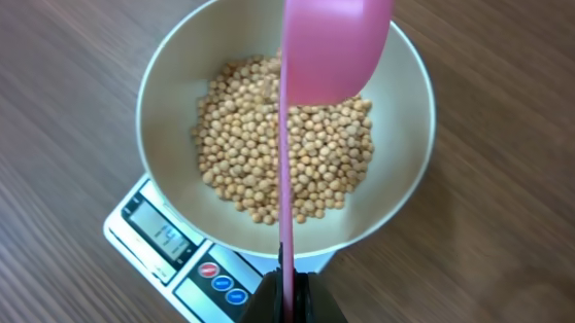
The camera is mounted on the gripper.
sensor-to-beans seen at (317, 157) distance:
0.230 m.
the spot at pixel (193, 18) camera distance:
0.207 m.
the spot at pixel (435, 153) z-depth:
0.282 m.
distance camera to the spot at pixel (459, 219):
0.267 m.
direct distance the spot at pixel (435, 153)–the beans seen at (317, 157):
0.118 m.
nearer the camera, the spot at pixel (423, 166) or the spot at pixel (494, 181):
The spot at pixel (423, 166).
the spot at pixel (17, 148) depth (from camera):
0.298 m.
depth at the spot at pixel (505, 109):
0.290 m.
